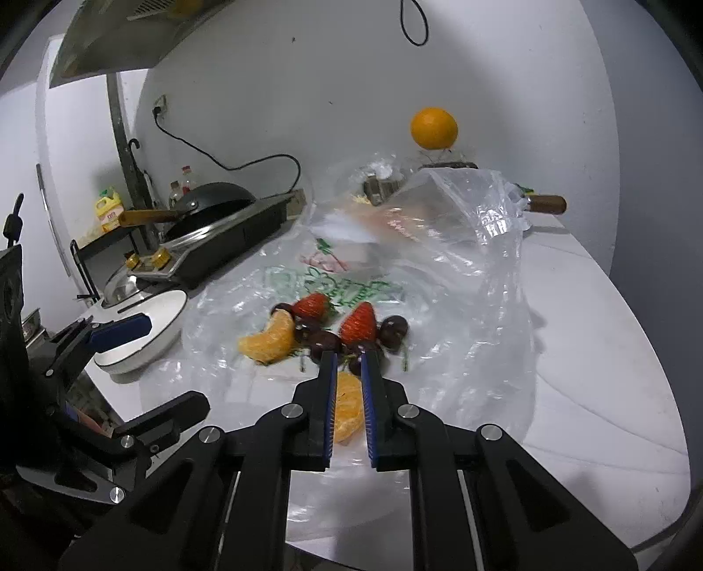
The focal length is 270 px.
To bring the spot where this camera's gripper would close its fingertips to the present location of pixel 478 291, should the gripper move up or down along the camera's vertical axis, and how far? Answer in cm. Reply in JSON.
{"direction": "up", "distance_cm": 3.4}

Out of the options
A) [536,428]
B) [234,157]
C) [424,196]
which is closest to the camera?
[536,428]

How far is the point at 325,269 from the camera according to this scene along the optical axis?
31.7 cm

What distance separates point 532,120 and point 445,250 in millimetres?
569

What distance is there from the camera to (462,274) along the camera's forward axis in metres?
0.187

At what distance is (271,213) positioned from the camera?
1.992ft

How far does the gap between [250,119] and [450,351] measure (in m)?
0.845

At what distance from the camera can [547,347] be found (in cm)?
17.1

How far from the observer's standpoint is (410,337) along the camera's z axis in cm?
21.4

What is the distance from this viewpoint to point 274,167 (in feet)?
2.448

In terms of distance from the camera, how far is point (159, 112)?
75.1 cm

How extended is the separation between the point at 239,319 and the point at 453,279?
0.252m

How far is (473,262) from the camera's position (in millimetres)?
176

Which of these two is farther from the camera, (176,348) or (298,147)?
(298,147)

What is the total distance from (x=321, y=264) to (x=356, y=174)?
1.128ft

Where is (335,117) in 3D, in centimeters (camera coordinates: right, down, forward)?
(-3.2, -44.6, 61.3)

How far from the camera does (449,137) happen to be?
0.431 meters

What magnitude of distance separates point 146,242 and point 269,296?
3.704ft

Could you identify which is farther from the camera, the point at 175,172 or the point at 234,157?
the point at 175,172

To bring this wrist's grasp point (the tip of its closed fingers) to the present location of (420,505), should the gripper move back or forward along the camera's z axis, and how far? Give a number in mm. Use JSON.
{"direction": "back", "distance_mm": 83}

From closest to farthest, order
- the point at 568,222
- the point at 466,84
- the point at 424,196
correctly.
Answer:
the point at 424,196 < the point at 466,84 < the point at 568,222

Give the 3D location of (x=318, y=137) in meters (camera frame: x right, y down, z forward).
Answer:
(-0.080, -0.410, 0.657)

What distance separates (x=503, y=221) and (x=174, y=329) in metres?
0.349

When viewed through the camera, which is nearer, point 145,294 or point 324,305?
point 324,305

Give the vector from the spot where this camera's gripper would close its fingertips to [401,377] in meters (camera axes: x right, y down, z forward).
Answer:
(0.038, 0.029, 0.055)

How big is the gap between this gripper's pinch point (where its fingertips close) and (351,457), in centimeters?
6.9

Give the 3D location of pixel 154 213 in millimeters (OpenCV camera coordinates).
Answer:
(-397, -152, 436)
